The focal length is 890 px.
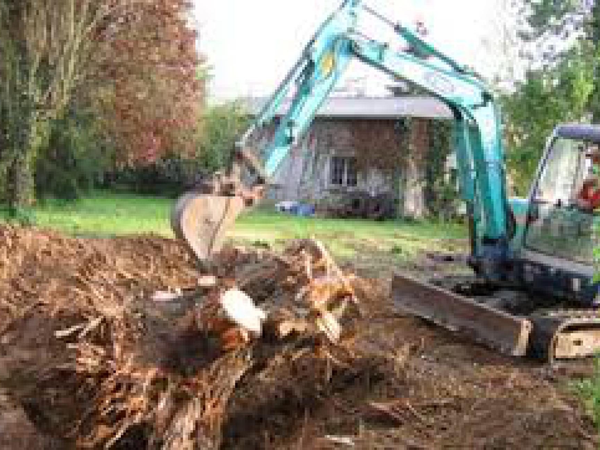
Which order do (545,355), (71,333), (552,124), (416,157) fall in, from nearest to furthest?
(71,333) → (545,355) → (552,124) → (416,157)

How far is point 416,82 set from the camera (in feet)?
32.3

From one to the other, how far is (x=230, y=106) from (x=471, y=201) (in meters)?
24.4

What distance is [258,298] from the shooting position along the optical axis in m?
5.50

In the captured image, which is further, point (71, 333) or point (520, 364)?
point (520, 364)

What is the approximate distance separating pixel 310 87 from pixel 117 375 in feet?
17.4

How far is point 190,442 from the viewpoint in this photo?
4974 millimetres

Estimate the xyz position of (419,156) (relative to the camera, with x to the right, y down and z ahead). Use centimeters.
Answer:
(343, -197, 2551)

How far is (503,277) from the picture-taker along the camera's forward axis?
33.2ft

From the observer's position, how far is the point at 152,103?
18.7 m

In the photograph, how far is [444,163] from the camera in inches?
991

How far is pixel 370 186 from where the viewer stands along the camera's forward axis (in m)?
26.3

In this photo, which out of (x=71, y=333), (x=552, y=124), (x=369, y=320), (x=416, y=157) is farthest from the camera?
(x=416, y=157)

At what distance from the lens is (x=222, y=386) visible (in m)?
5.09

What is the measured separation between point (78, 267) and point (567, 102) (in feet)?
43.3

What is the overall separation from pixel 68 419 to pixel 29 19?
41.4 ft

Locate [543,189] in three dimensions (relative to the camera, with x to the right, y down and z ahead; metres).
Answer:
(2.60, -0.38, 9.51)

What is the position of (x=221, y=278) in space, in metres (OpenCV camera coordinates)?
(-0.50, 0.34, 5.72)

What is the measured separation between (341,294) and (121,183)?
2732 centimetres

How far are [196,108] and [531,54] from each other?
9.74m

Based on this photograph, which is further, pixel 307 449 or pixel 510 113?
pixel 510 113

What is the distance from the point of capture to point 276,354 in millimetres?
5246

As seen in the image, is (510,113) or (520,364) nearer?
(520,364)
